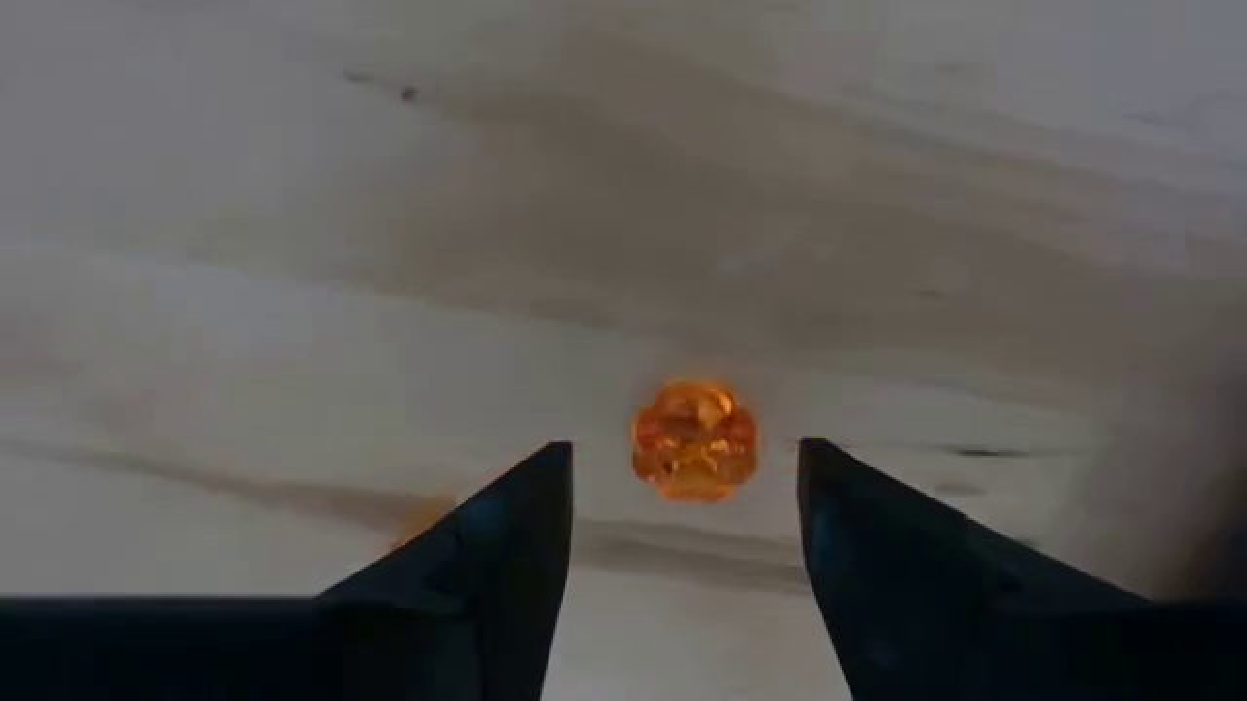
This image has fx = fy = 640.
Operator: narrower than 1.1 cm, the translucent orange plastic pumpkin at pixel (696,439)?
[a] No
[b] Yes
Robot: a
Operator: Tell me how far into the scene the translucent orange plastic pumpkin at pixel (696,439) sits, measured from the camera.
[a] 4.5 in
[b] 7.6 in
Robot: a
